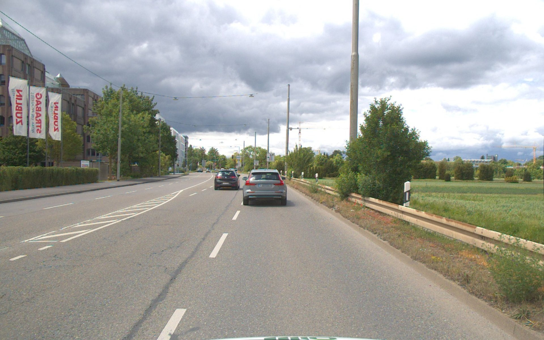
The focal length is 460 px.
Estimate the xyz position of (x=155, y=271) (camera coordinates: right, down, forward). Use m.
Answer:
(-1.79, 1.48, 6.77)

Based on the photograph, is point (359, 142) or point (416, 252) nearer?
point (416, 252)

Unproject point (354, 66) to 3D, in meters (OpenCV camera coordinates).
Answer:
(2.98, -3.69, 17.60)

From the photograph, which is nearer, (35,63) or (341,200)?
(341,200)

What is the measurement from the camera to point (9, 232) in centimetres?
1112

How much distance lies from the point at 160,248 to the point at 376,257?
13.4 ft

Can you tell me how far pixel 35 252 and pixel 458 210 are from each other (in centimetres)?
2124

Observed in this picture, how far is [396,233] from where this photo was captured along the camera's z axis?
947 centimetres

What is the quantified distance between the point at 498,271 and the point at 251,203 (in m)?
16.4

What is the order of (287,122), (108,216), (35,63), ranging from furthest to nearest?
1. (35,63)
2. (287,122)
3. (108,216)

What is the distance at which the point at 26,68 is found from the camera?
7525 centimetres

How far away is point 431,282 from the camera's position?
6.32 metres

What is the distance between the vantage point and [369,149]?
47.5 feet

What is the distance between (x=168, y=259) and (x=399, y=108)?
8.65 metres

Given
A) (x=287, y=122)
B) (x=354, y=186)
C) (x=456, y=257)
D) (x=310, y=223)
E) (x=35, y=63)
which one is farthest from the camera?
(x=35, y=63)

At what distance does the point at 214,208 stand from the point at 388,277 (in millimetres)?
11644

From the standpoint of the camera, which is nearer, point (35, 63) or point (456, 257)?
point (456, 257)

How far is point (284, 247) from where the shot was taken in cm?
909

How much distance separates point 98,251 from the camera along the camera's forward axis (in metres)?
8.48

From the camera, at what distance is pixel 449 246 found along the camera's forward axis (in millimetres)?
7560

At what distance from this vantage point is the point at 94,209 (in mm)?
17230

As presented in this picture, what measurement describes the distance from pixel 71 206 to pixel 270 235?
12.0 m

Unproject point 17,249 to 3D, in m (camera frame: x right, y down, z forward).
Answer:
(-4.95, 1.49, 8.73)
